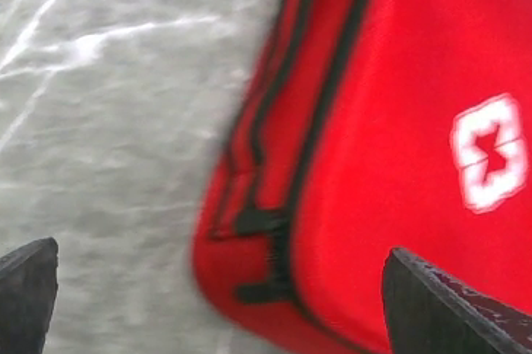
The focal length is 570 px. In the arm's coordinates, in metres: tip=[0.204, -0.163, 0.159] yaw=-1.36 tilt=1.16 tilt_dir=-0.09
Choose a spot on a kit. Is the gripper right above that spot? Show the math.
Kit: pixel (423, 114)
Going straight down, the gripper lands at: (55, 271)
Gap right in the image ~ 0.139 m
Gap up in the image ~ 0.078 m
Image right, in the arm's axes = (cos(yaw), sin(yaw)) = (cos(-1.36), sin(-1.36)) = (0.209, -0.978)
Image up, in the arm's axes = (-sin(yaw), cos(yaw)) = (0.978, 0.209)
Move = gap right * image right + gap up * image up = 0.139 * (0.209, -0.978) + 0.078 * (0.978, 0.209) = (0.105, -0.120) m
New position = tip + move = (0.204, -0.163) + (0.105, -0.120) = (0.309, -0.283) m
Distance to move = sqrt(0.105**2 + (-0.120)**2) = 0.159 m
Lined up (within 0.02 m)? 0.159 >= 0.02, so no
